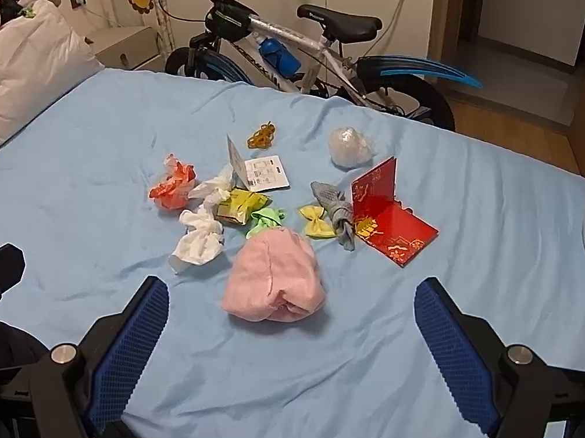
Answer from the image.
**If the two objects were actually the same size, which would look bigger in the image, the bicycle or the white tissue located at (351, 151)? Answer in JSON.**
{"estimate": "the white tissue"}

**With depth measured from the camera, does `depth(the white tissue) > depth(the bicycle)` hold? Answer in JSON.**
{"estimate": "no"}

